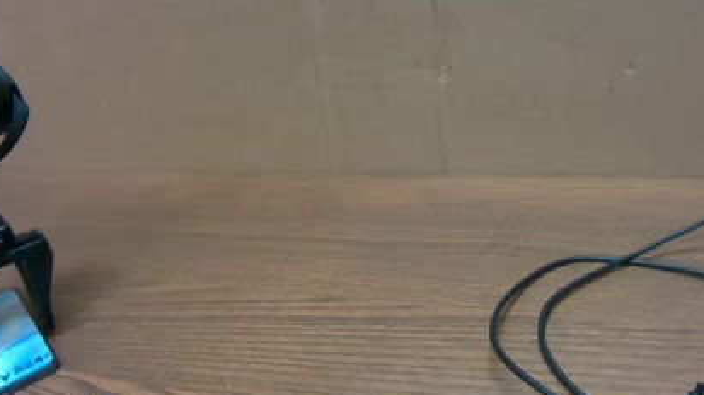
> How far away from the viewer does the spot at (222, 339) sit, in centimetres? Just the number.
43.3
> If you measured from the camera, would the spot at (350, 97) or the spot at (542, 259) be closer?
spot at (542, 259)
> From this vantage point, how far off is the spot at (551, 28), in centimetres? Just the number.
54.2
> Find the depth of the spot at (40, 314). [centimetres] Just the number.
47.4
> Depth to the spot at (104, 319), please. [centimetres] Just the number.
49.1
